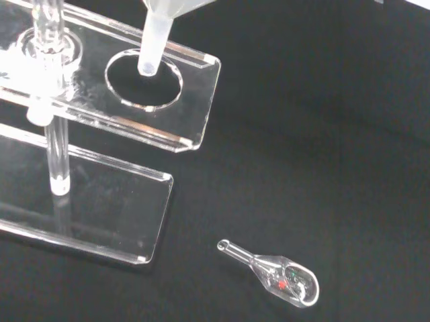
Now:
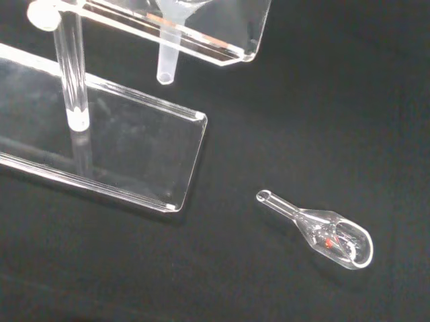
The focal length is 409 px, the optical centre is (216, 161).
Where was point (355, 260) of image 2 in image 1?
[304, 299]
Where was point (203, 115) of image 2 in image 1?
[170, 176]
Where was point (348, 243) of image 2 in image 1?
[298, 283]
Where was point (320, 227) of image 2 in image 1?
[273, 270]
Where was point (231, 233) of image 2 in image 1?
[195, 280]
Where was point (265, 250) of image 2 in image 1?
[225, 293]
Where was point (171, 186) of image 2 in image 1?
[142, 240]
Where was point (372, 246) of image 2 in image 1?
[318, 286]
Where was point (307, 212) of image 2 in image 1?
[261, 258]
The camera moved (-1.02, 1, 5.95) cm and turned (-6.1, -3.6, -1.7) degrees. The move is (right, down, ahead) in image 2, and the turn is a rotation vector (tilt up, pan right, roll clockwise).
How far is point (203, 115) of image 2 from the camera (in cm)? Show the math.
Same point in image 1: (170, 176)
Lens distortion: small
Corrected for the turn = (170, 176) rotated by (6.1, 3.6, 1.7) degrees = (196, 131)
Parallax in y = 131 - 115 = 16 px
Pixels from centre = 131 - 161 = -30 px
Depth = (focal length * move down - pixels from centre * move ahead) / parallax = (409 * 1 - (-30) * 5.95) / 16 = (409 - (-178.5)) / 16 = 587.5 / 16 = 36.7 cm
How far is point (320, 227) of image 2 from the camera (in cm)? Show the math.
Same point in image 1: (273, 270)
Lens distortion: small
Corrected for the turn = (273, 270) rotated by (6.1, 3.6, 1.7) degrees = (295, 227)
Parallax in x = 295 - 320 = -25 px
Pixels from centre = 295 - 216 = 79 px
Depth = (focal length * move right - pixels from centre * move ahead) / parallax = (409 * (-1.02) - 79 * 5.95) / (-25) = (-417.18 - 470.05) / (-25) = -887.23 / (-25) = 35.5 cm
